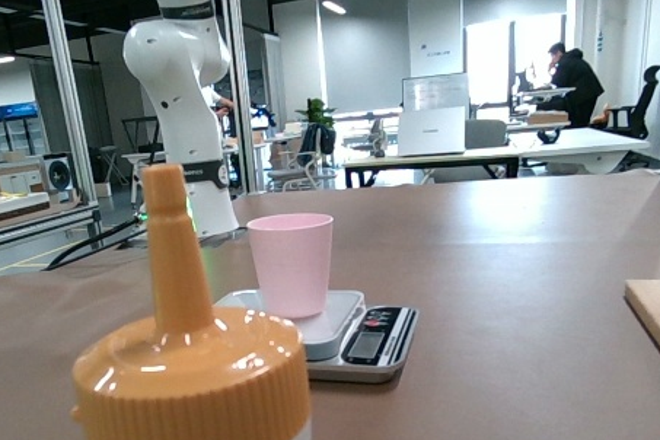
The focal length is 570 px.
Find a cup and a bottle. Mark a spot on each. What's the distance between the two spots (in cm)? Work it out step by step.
Cup: at (290, 244), depth ≈ 47.4 cm
Bottle: at (193, 411), depth ≈ 10.8 cm
Offset in the image plane ≈ 7.0 cm
Depth offset = 47.4 - 10.8 = 36.6 cm
Total distance = √(offset in the image plane² + depth offset²) = √(7.0² + 36.6²) = 37.3 cm
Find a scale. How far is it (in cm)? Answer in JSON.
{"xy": [359, 343], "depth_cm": 48.4}
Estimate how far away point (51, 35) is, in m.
1.810
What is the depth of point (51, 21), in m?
1.794
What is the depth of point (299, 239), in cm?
47.3
